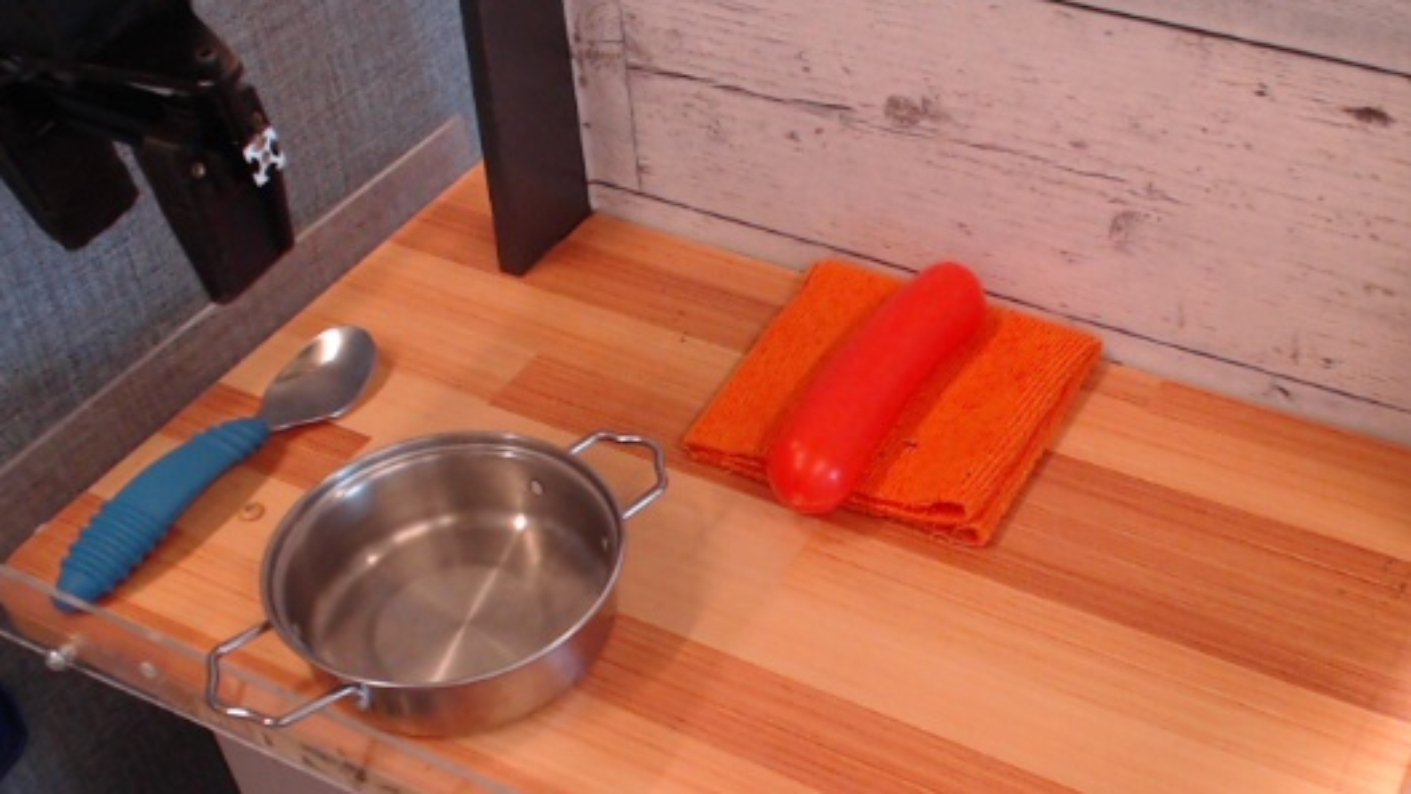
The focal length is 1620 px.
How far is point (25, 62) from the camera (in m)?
0.365
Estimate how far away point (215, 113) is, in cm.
36.3
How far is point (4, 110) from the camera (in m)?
0.393
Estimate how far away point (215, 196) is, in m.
0.377
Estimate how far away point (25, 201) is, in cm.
41.4
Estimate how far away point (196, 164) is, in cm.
36.9
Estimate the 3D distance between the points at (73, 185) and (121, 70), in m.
0.075
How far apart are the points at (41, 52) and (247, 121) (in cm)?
4.6
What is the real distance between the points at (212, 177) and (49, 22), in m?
0.045
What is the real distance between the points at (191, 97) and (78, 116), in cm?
4.1
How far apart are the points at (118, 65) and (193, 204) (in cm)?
3.3
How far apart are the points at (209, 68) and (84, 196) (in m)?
0.092
